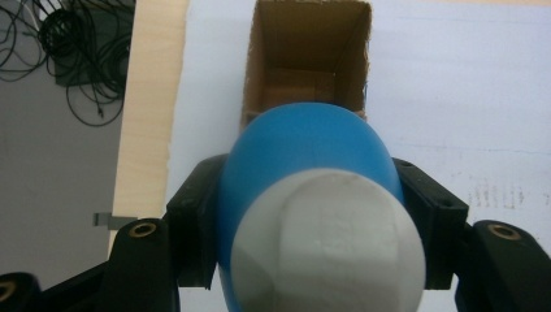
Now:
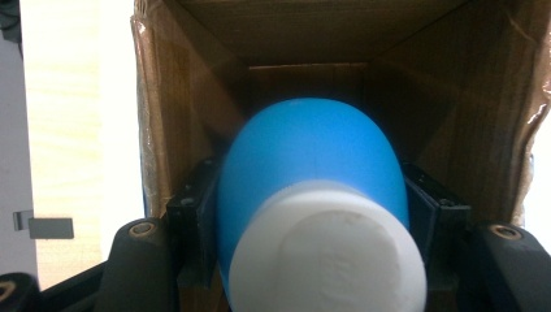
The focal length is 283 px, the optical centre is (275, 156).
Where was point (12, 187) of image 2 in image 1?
[38, 211]
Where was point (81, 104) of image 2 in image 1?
[156, 142]
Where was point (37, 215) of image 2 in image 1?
[114, 214]
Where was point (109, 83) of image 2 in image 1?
[176, 130]
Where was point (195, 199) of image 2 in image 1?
on the gripper
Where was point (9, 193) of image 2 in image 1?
[35, 215]
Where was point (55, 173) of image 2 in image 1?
[133, 185]
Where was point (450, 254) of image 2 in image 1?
on the gripper
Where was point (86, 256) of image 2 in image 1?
hidden
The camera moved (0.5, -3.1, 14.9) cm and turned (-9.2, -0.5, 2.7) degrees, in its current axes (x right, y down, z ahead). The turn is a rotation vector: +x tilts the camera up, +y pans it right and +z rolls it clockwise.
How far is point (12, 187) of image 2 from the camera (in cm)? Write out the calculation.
In image 1: (38, 211)
Lens distortion: small
Corrected for the turn = (38, 211) rotated by (9.2, 0.5, -2.7) degrees = (49, 175)
Disparity in x = 49 − 12 = 37 px
Pixels from centre = 49 − 275 = -226 px
Depth = (focal length × move right − pixels from centre × move ahead) ÷ disparity = (283 × 0.5 − (-226) × 14.9) ÷ 37 = (141.5 − (-3367.4)) ÷ 37 = 3508.9 ÷ 37 = 94.8 cm
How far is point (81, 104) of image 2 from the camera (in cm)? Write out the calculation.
In image 1: (156, 142)
Lens distortion: small
Corrected for the turn = (156, 142) rotated by (9.2, 0.5, -2.7) degrees = (155, 102)
Disparity in x = 155 − 81 = 74 px
Pixels from centre = 155 − 275 = -120 px
Depth = (focal length × move right − pixels from centre × move ahead) ÷ disparity = (283 × 0.5 − (-120) × 14.9) ÷ 74 = (141.5 − (-1788)) ÷ 74 = 1929.5 ÷ 74 = 26.1 cm
